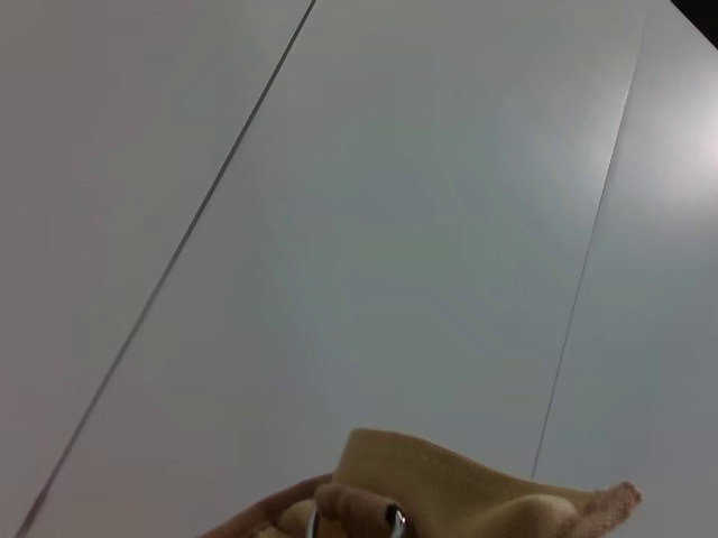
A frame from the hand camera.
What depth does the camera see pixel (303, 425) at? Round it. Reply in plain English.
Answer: Close to 51 cm.
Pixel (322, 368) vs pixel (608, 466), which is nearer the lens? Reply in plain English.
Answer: Pixel (322, 368) is closer to the camera.
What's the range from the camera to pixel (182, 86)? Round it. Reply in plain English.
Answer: I'd estimate 49 cm.
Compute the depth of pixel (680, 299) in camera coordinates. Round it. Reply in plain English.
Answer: 82 cm from the camera.
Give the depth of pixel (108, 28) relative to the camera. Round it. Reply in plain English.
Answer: About 47 cm.
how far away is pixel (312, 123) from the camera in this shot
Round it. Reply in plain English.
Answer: About 55 cm from the camera.
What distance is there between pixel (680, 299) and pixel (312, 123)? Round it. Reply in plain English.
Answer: roughly 53 cm
